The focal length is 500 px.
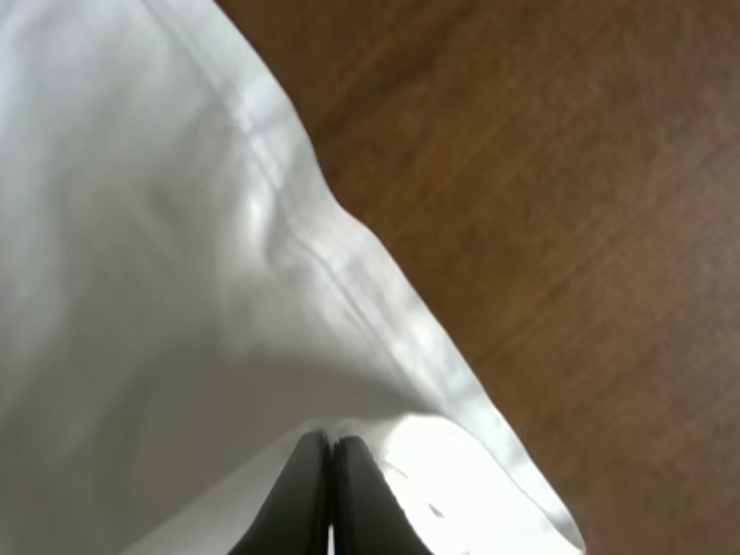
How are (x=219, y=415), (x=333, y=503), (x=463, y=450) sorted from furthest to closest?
(x=219, y=415)
(x=463, y=450)
(x=333, y=503)

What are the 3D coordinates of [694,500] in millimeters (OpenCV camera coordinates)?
(88, 61, 143)

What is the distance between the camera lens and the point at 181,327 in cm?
18.1

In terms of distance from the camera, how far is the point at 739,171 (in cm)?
13.1

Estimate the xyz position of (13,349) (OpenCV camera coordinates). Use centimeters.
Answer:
(-15.5, 3.1, 20.5)

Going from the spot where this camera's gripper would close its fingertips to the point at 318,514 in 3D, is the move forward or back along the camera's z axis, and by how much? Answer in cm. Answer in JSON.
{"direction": "back", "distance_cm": 2.9}

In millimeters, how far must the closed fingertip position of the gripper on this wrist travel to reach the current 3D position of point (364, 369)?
69

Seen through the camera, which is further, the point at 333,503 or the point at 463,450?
the point at 463,450

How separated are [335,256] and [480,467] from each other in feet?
0.262

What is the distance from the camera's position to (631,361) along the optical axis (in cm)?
14.3

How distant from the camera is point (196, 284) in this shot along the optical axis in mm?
177

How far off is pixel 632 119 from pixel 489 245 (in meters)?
0.049

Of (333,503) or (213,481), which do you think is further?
(213,481)

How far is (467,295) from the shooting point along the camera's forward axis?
15.3cm

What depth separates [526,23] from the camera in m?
0.139

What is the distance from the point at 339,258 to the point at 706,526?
0.416 feet

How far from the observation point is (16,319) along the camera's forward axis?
20.3cm

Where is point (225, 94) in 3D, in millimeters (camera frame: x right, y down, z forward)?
(-49, -62, 166)

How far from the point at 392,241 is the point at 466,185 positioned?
0.090ft

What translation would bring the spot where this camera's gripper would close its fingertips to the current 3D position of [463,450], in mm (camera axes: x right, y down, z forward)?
(37, 20, 64)

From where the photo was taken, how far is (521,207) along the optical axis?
14.6 cm

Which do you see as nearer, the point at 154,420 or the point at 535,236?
the point at 535,236

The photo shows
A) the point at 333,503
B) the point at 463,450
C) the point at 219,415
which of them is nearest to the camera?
the point at 333,503

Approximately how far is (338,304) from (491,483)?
0.073 metres

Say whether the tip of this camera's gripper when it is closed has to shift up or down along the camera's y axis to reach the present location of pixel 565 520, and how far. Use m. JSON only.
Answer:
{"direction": "down", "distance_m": 0.038}

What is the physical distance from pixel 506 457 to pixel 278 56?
145 millimetres

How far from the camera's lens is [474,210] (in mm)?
149
